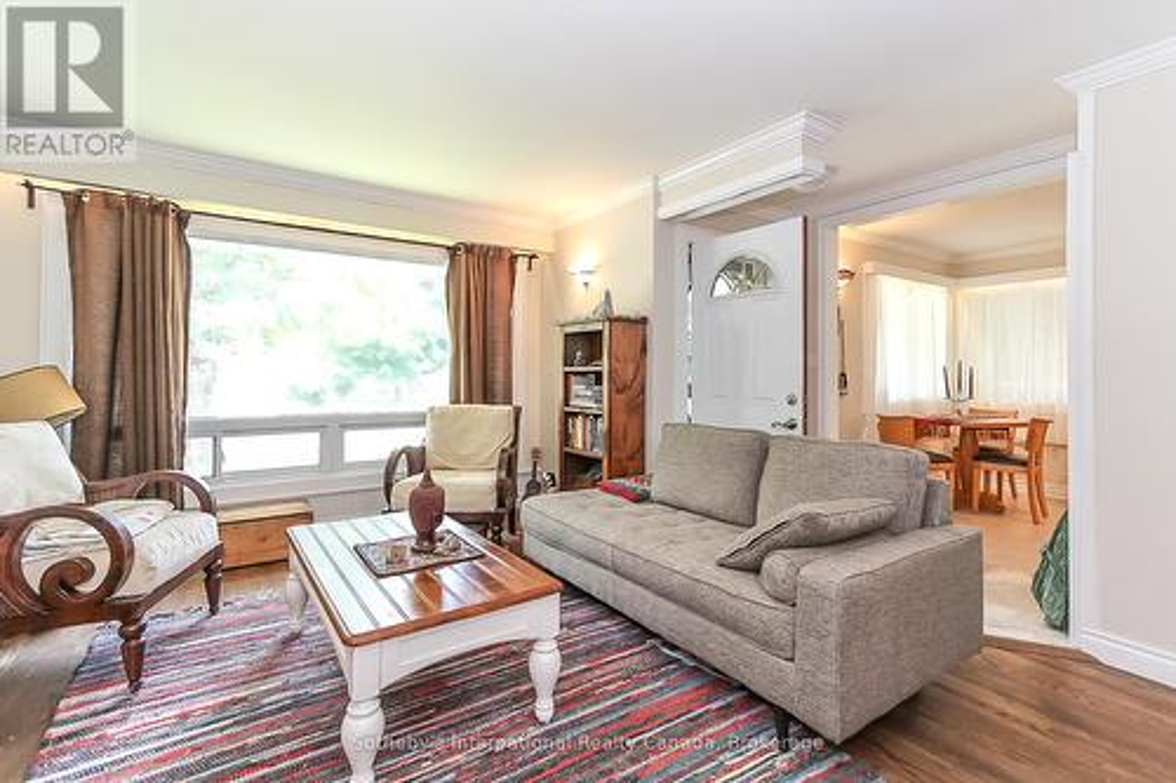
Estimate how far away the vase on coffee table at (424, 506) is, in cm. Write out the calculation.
Endpoints: (426, 470), (426, 552)
True size: about 32.1 cm
Size in the image = 552 - 470 = 82 px
Focal length: about 550 px
Depth = focal length * true size / size in the image = 550 * 32.1 / 82 = 215.3 cm
